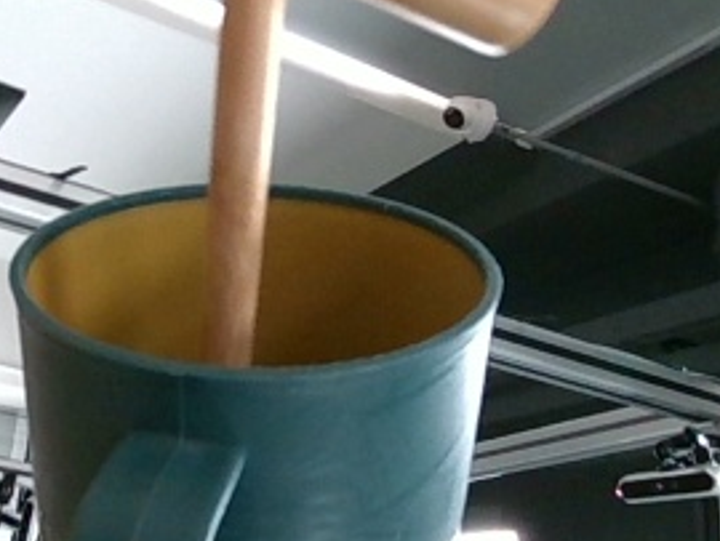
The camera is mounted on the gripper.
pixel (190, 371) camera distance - 0.125 m
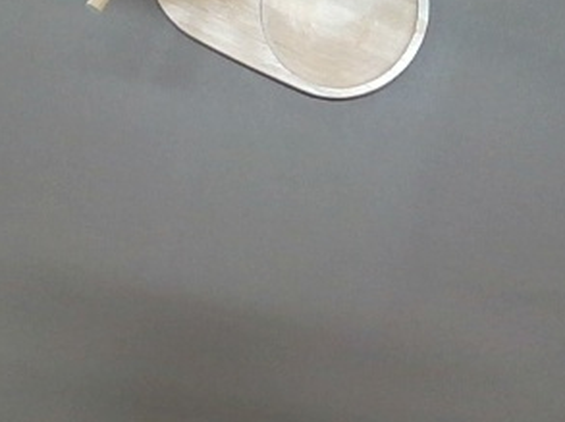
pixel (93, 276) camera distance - 0.590 m
